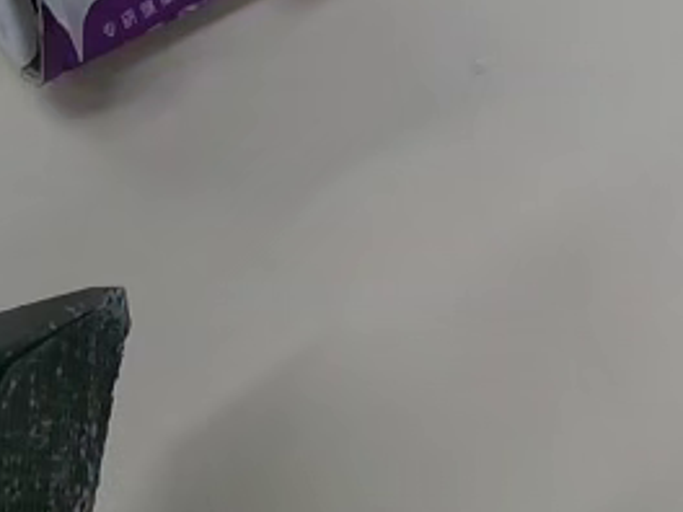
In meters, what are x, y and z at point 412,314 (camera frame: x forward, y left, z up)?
(0.132, -0.009, -0.008)

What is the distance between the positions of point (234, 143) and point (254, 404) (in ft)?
0.146

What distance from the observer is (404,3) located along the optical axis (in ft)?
0.540

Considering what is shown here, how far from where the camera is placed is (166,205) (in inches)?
5.71

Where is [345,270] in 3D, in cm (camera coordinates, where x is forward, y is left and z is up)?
(13.7, -0.1, -0.2)

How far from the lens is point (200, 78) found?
0.158 metres

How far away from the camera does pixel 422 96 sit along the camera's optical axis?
155mm

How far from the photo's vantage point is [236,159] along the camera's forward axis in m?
0.149

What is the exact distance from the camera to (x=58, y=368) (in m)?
0.085

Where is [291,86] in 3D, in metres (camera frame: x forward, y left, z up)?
(0.157, 0.008, 0.026)

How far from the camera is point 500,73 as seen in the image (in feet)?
0.515

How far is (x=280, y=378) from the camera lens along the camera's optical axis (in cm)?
12.6

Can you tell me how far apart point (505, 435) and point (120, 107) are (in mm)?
77

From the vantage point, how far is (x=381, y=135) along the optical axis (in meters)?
0.151
